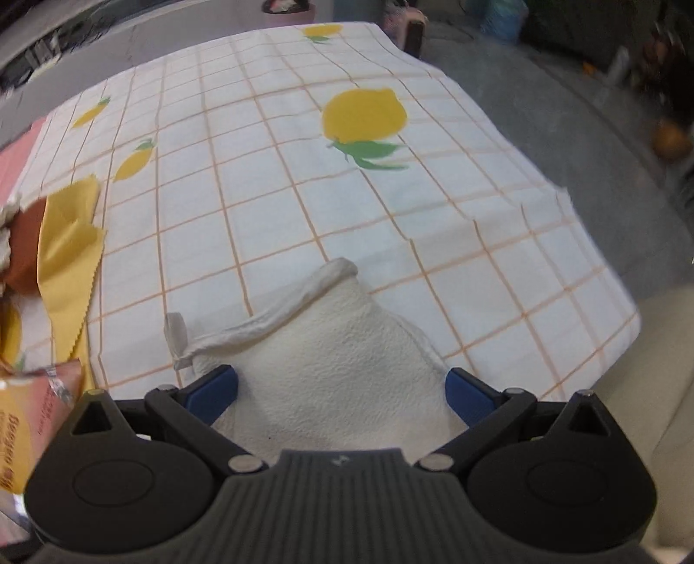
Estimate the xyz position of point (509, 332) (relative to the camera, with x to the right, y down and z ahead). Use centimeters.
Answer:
(9.4, 2.3, 16.8)

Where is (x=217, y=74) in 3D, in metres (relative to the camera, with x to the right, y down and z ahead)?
(-0.141, -0.241, 0.283)

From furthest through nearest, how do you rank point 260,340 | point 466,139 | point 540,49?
1. point 540,49
2. point 466,139
3. point 260,340

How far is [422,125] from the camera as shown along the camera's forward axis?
24.7cm

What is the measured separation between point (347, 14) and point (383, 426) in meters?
1.567

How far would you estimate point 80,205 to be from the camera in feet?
0.589

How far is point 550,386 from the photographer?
0.154 metres

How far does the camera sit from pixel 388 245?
0.615ft

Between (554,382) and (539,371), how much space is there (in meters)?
0.013

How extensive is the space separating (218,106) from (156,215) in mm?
133

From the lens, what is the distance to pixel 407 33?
964 mm

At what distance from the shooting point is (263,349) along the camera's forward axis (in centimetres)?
13.7

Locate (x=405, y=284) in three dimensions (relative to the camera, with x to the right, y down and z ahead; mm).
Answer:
(34, -4, 177)

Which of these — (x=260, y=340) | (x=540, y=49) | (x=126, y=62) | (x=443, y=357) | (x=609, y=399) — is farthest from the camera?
(x=540, y=49)

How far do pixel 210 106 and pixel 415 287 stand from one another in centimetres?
24.9

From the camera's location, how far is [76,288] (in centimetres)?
16.1

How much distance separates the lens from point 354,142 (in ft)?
0.752

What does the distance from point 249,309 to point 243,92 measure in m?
0.227

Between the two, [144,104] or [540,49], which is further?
[540,49]

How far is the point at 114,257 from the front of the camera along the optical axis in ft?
0.587

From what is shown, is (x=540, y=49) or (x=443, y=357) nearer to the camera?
(x=443, y=357)

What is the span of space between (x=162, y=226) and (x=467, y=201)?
8.22 inches

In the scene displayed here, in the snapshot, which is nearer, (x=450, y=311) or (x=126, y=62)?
(x=450, y=311)
